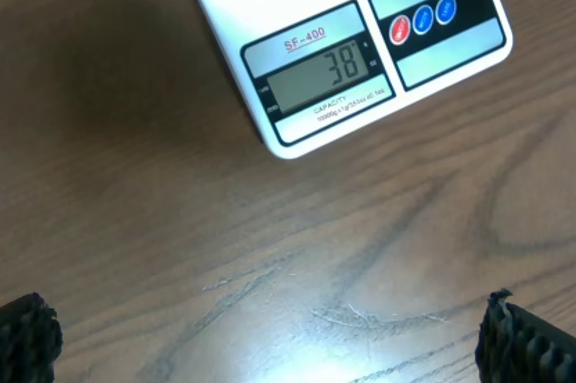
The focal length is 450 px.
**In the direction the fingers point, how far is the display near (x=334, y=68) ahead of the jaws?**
approximately 16.1 cm

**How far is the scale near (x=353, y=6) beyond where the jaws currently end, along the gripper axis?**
approximately 17.6 cm

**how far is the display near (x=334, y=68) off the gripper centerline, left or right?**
right 3.2 cm

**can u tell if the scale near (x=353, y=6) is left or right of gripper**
right

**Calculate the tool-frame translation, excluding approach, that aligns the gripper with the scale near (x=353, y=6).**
right 4.3 cm, then up 4.6 cm

